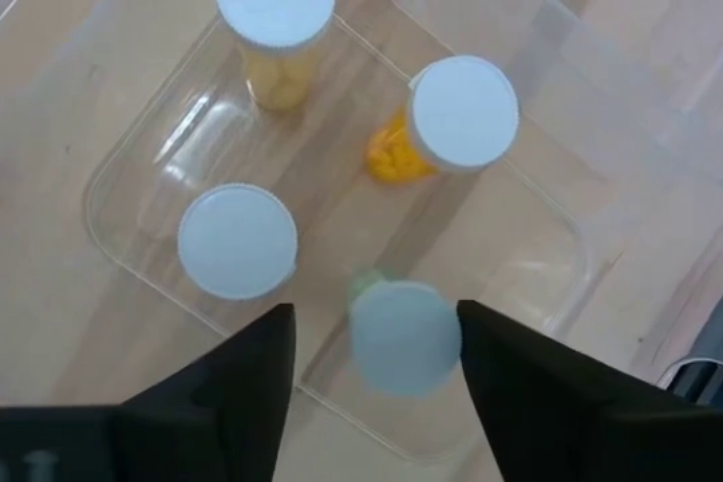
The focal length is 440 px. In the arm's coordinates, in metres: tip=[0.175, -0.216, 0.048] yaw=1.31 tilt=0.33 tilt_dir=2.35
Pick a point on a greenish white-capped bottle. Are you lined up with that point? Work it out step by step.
Greenish white-capped bottle: at (403, 334)
Going straight down, the gripper lands at: (373, 321)
Offset right in the picture ≈ 0.006 m
Offset up in the picture ≈ -0.002 m
Picture right, in the arm's axes = (cos(yaw), sin(yaw)) = (cos(1.31), sin(1.31)) = (0.258, 0.966)
Picture up, in the arm's axes = (-sin(yaw), cos(yaw)) = (-0.966, 0.258)
Move = offset right * picture right + offset up * picture up = 0.006 * (0.258, 0.966) + (-0.002) * (-0.966, 0.258) = (0.003, 0.005) m
New position = tip + move = (0.175, -0.216) + (0.003, 0.005) = (0.178, -0.211) m
Length of the move = sqrt(0.003^2 + 0.005^2) = 0.006 m
Lined up (within 0.02 m)? 0.006 < 0.02, so yes
